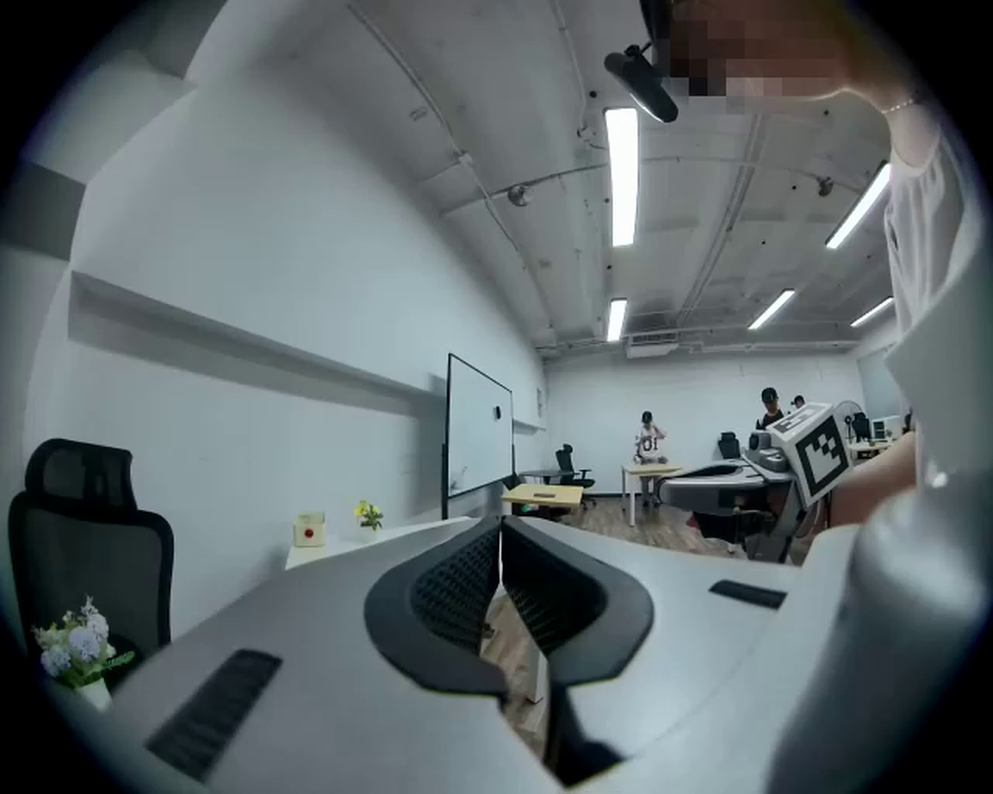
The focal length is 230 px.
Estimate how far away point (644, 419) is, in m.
3.834
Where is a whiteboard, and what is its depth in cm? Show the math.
Position in the image: (481, 439)
Opposite edges: (479, 371), (479, 487)
Size in pixels = 487 - 371 = 116 px
True size ≈ 95.4 cm
Distance from the camera = focal length * true size / size in pixels = 230 * 95.4 / 116 = 189.2 cm
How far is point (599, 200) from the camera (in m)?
2.025
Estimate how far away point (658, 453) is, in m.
3.556
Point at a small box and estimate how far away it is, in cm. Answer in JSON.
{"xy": [307, 528], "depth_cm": 66.0}
